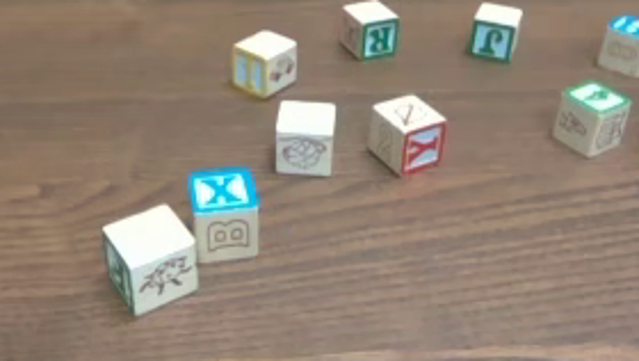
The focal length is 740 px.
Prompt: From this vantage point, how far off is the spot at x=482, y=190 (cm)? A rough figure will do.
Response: 41 centimetres

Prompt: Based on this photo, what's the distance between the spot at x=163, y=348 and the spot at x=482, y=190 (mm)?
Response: 191 millimetres

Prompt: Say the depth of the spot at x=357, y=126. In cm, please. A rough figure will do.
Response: 45 centimetres

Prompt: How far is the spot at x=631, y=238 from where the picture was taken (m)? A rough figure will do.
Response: 0.38 metres

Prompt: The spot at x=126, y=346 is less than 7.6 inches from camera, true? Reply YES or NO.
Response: NO

